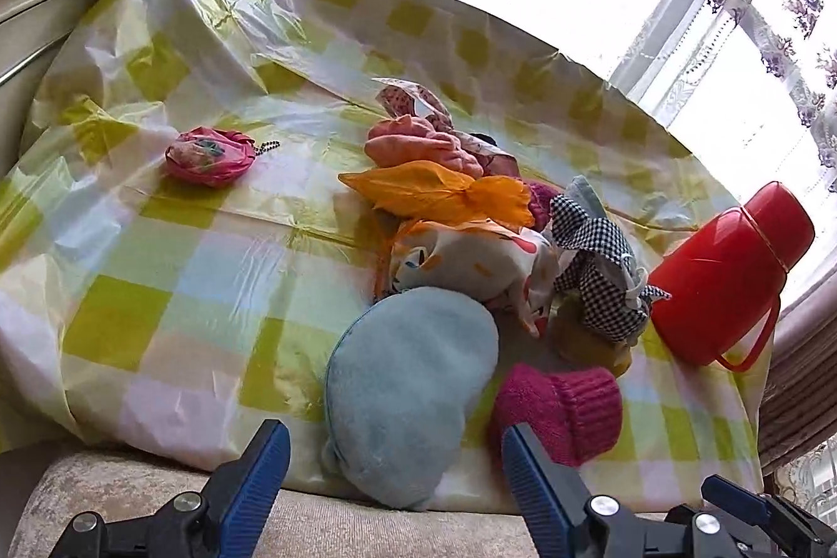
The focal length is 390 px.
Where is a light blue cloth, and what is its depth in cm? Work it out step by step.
Pixel: (409, 369)
Edge pixels: (330, 359), (466, 417)
Size in pixels = √((466 − 330)² + (417 − 359)²) = 148 px
Actual size ≈ 7.0 cm
Distance = focal length × actual size / size in pixels = 390 × 7.0 / 148 = 18.4 cm
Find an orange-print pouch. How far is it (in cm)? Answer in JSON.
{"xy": [486, 262], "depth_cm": 22.0}
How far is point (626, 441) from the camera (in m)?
0.248
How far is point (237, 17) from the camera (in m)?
0.299
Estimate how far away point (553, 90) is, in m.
0.500
